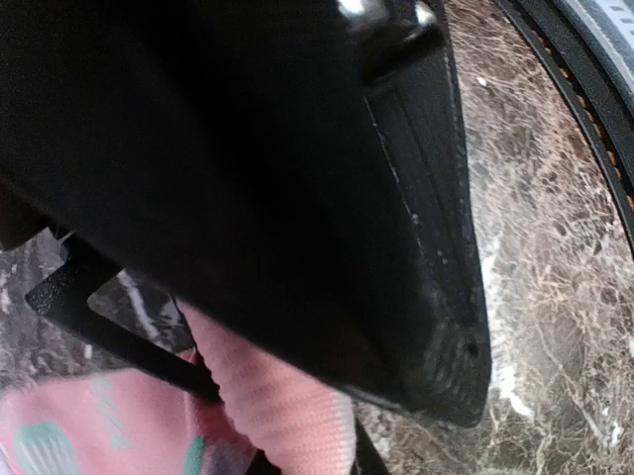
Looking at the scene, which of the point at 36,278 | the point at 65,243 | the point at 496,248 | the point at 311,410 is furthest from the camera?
the point at 36,278

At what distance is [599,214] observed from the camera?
11.2 cm

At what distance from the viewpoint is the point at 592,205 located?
0.370 ft

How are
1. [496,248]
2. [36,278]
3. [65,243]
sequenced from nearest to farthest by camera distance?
[65,243], [496,248], [36,278]

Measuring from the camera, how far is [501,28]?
0.434ft

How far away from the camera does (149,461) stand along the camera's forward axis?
0.114m

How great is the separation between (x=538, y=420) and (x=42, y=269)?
0.250 m

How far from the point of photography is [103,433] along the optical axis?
4.80 inches

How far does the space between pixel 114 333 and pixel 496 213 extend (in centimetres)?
14.6

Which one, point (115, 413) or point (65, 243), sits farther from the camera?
point (115, 413)

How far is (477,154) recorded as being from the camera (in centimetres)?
12.4

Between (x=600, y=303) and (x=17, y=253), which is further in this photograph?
(x=17, y=253)

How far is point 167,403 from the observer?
11.8 cm

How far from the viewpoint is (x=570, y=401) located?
102 mm

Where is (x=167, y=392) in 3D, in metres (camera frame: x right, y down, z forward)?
(-0.057, 0.062, 0.120)

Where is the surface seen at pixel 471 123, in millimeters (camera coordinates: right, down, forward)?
(68, -49, 127)

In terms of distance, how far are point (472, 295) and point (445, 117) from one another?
0.030 meters

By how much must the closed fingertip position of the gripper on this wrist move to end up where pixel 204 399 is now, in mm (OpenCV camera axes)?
(-40, 4, 17)

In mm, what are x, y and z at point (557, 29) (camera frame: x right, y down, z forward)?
(138, -116, 128)

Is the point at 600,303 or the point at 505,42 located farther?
the point at 505,42

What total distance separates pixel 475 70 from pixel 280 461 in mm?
165

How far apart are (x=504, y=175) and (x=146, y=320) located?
6.37 inches

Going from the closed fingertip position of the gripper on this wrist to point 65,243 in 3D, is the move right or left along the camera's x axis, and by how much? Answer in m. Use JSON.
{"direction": "left", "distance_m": 0.087}

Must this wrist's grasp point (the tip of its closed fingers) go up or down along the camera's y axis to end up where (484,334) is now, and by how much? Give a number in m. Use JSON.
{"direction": "up", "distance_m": 0.036}

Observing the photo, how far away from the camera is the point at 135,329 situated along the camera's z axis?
0.132 m

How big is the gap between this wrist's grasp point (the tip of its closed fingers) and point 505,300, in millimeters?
82

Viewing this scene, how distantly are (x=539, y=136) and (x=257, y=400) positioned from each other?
148 mm
